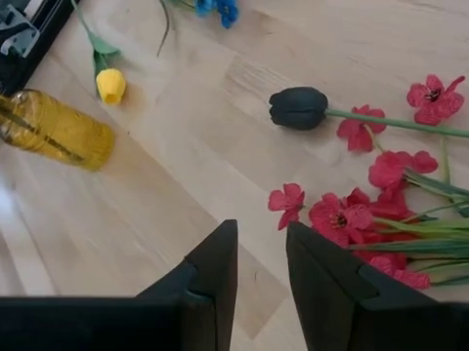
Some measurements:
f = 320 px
**Question:** Seen from the camera, does the dark bud at pixel (297, 105) appear farther or closer than the yellow bud at pixel (109, 86)?
**Answer:** Closer.

**Question:** Which way along the image's horizontal axis does the yellow bud at pixel (109, 86) need to go to meet the dark bud at pixel (297, 105)? Reply with left or right.
**Answer:** Right.

**Question:** The gripper should line up with the yellow bud at pixel (109, 86). Does that mean moving down or up in the image?
**Answer:** Up.

